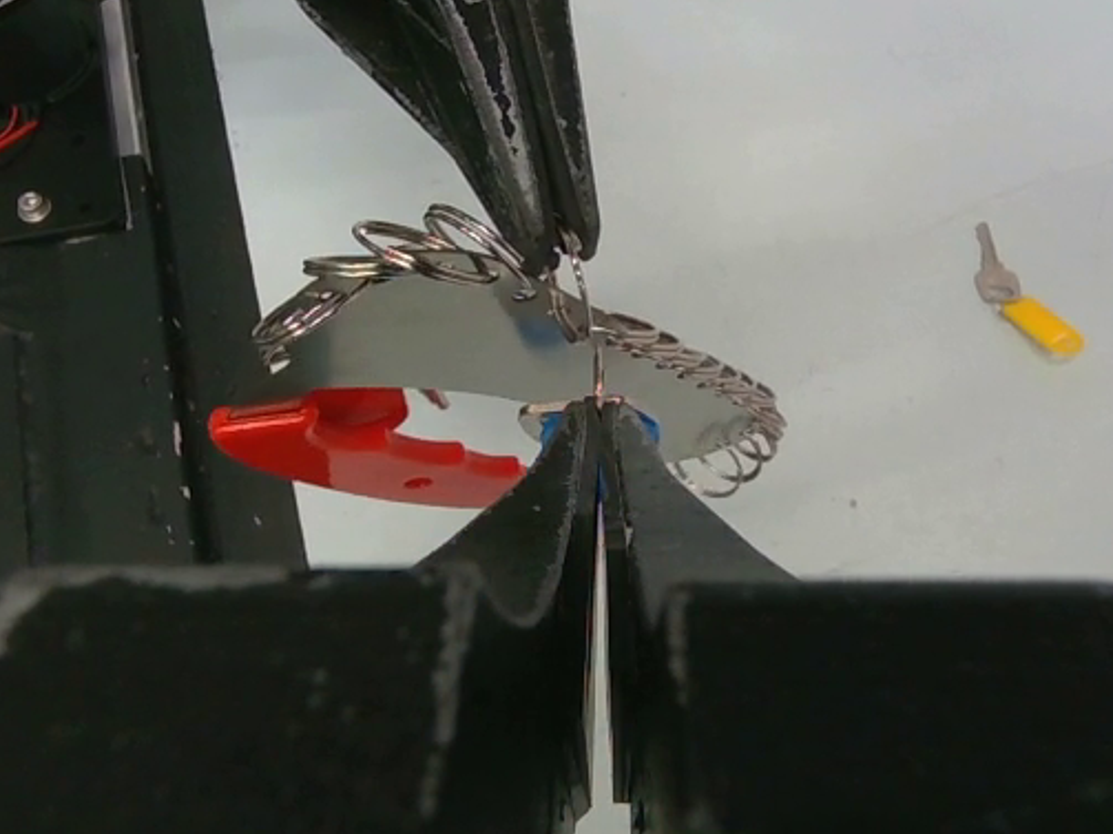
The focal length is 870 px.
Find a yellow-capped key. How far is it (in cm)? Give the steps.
Pixel: (1032, 317)
Edges: (981, 257), (1065, 356)
Apparent span = sqrt((1065 - 981)^2 + (356 - 257)^2) = 130 px
Real span ≈ 7.1 cm
Depth = focal length * real span / apparent span = 870 * 7.1 / 130 = 47.5 cm
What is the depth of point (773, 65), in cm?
52.2
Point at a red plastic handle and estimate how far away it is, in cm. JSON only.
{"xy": [335, 439], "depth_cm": 17.0}
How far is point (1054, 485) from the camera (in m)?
0.44
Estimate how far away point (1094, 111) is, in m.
0.55
